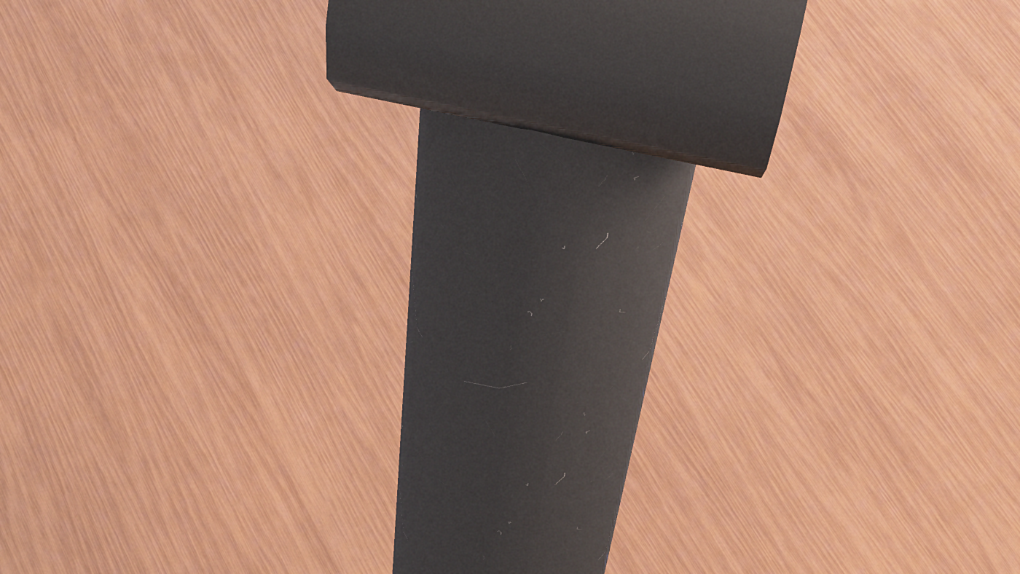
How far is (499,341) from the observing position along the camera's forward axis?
0.75m

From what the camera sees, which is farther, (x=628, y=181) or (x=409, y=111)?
(x=409, y=111)

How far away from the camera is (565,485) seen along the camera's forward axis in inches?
32.66

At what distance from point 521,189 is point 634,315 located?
0.285 ft

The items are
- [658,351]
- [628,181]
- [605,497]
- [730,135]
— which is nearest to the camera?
[730,135]

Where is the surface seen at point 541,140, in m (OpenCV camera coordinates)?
(0.008, -0.038, 0.661)

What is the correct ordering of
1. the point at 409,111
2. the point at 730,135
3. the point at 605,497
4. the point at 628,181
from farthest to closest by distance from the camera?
the point at 409,111 → the point at 605,497 → the point at 628,181 → the point at 730,135

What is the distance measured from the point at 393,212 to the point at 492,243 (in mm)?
782

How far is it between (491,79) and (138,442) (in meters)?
0.77

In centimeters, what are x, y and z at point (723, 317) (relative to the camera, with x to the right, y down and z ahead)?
(12.2, 1.7, 146.0)

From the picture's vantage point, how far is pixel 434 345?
781 millimetres

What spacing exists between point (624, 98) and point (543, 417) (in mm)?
188

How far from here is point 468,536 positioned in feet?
2.83

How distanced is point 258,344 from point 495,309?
27.11 inches

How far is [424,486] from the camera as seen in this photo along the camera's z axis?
86.0 centimetres

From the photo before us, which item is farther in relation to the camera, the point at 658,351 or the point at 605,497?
the point at 658,351

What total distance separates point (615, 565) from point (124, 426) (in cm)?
27.2

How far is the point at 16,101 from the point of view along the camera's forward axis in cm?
151.8

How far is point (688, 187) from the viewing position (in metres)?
0.73

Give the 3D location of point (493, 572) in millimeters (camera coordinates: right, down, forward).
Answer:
(-6, 99, 881)

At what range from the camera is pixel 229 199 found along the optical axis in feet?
4.86

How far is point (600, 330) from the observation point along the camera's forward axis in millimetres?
747
